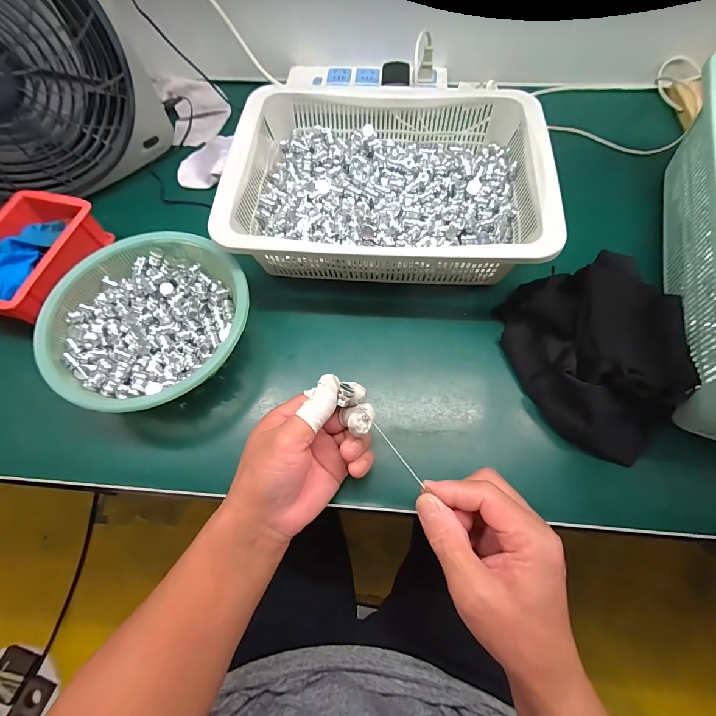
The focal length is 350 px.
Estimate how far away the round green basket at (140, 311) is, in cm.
35.5
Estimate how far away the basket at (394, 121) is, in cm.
40.7
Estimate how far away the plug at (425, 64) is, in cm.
49.2
